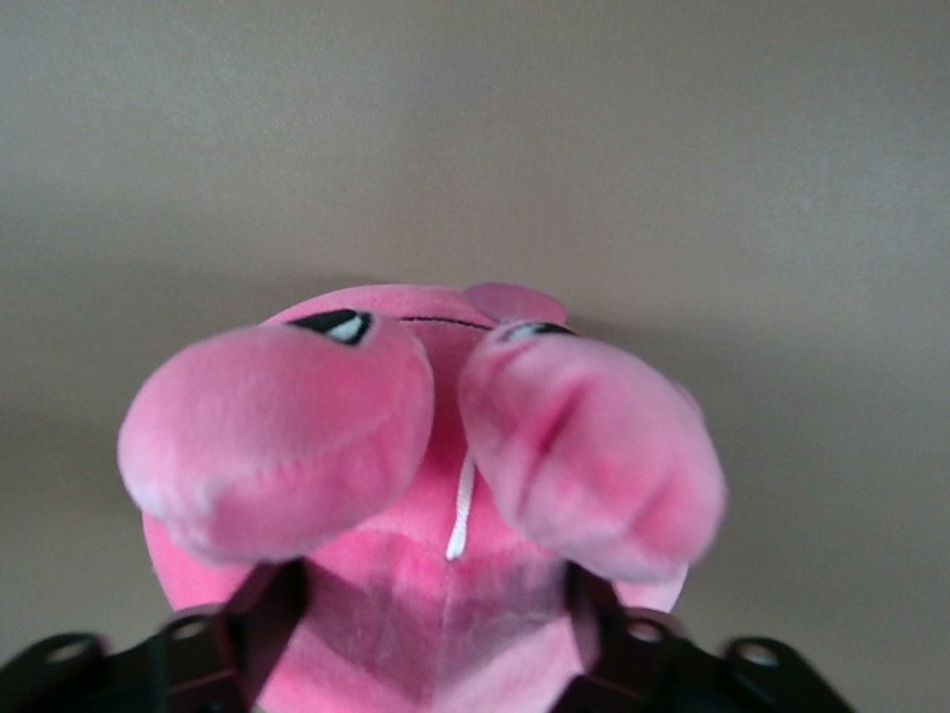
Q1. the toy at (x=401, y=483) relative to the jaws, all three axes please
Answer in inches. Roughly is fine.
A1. left: 0 inches, then up: 2 inches, then back: 2 inches

